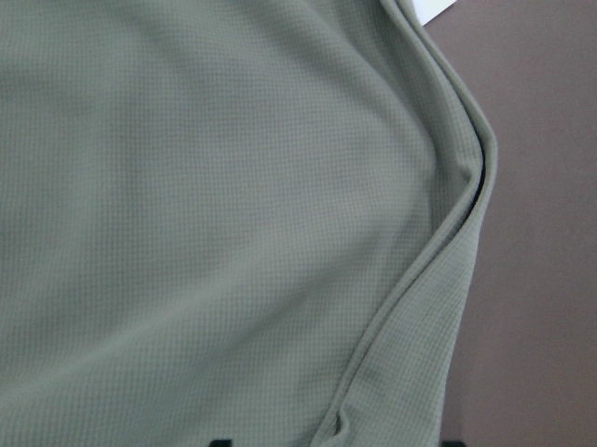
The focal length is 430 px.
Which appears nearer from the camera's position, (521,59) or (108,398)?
(108,398)

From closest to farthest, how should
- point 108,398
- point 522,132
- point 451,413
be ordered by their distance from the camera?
1. point 108,398
2. point 451,413
3. point 522,132

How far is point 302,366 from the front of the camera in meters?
0.184

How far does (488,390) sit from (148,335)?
0.496ft

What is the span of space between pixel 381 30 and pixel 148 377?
0.195 m

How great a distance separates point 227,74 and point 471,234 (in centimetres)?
13.5

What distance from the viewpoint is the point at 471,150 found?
199 millimetres

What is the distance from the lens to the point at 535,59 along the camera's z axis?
0.770ft

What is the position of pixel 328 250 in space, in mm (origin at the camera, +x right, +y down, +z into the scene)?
(13, 13, 195)

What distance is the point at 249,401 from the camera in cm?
17.8

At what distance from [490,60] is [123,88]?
7.33 inches

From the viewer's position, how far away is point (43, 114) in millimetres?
186

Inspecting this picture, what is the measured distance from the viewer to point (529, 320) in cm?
20.5

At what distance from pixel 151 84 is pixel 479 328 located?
0.617 feet

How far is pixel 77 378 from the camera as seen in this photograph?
0.554 feet

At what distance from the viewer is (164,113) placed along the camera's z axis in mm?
195

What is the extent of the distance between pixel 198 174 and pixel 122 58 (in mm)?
64

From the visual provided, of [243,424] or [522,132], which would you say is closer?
[243,424]

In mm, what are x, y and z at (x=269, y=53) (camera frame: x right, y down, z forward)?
(-15, -82, 208)

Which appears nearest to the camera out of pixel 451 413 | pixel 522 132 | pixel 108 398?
pixel 108 398

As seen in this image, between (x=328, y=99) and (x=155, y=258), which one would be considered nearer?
(x=155, y=258)

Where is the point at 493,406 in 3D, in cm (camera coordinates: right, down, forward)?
(8.8, 8.3, 19.4)

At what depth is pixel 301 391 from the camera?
0.182m
